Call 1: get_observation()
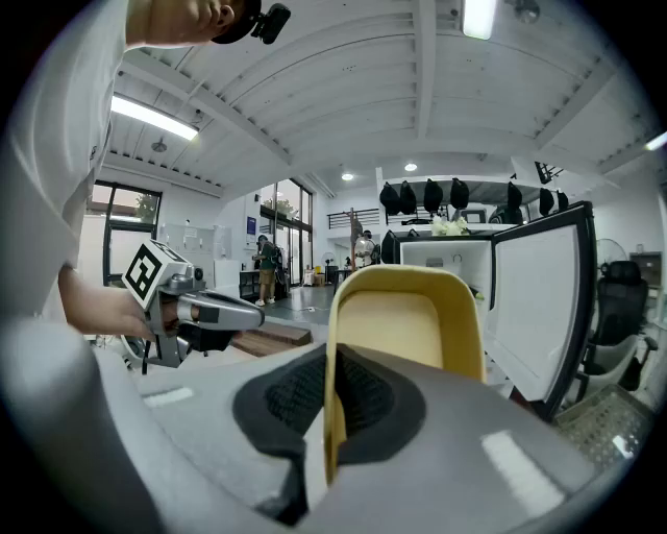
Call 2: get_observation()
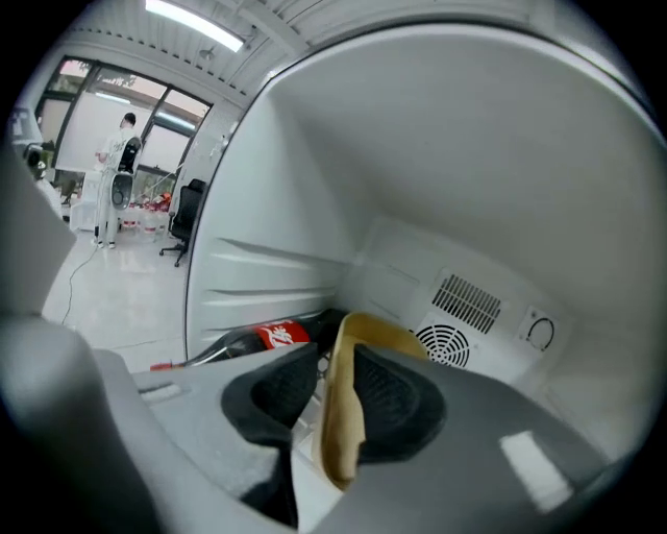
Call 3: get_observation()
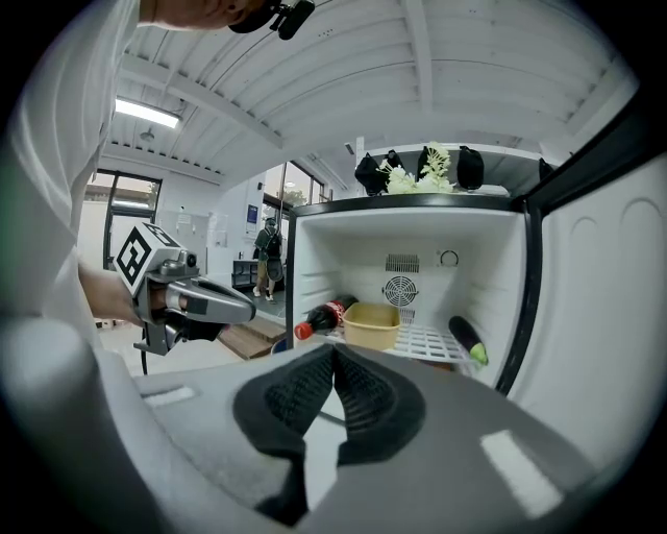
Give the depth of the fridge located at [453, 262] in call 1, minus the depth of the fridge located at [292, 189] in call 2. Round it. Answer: 2 ft
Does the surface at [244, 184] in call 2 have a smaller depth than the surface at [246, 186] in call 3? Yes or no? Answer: yes
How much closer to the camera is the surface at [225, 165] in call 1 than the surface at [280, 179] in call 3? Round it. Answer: 8 ft
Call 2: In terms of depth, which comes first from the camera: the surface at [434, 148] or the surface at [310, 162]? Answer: the surface at [434, 148]
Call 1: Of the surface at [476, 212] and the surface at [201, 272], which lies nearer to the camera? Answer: the surface at [201, 272]
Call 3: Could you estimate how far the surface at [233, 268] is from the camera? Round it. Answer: 10 ft
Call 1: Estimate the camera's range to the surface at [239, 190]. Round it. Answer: 9 ft
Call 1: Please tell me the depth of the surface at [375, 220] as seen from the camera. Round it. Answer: 20 ft
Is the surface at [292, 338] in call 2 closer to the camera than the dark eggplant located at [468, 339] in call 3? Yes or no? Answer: yes
